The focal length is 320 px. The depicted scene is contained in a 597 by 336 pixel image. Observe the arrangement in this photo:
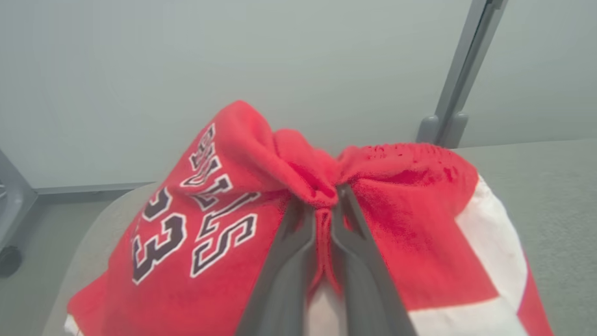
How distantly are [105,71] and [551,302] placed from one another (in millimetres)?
706

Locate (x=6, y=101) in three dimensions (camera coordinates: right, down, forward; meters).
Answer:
(-0.536, -0.123, 0.615)

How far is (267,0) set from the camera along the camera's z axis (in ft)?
1.67

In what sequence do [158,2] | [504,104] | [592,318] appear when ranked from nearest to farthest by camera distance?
[592,318] → [158,2] → [504,104]

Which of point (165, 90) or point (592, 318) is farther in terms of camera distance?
point (165, 90)

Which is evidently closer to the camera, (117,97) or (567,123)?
(117,97)

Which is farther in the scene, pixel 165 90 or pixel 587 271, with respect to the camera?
pixel 165 90

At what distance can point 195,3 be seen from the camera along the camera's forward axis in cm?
50.8

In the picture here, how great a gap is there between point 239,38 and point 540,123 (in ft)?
2.38

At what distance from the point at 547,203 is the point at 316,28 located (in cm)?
42.9

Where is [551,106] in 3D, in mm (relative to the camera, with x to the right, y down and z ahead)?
(591, -141, 690)

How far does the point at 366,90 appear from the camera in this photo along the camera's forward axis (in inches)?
25.17

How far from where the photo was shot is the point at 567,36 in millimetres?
567

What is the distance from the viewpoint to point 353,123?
69.8 centimetres

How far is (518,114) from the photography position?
70.6cm

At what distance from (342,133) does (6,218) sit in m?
0.77

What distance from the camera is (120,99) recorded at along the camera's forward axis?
62.7 cm

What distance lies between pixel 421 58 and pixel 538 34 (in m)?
0.24

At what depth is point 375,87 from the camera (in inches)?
25.02

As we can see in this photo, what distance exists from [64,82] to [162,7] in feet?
0.80

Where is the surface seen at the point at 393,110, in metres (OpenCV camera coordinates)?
(0.205, -0.123, 0.677)

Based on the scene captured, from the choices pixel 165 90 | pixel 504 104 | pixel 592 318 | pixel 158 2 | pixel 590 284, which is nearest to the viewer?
pixel 592 318

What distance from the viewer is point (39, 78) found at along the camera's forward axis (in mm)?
588
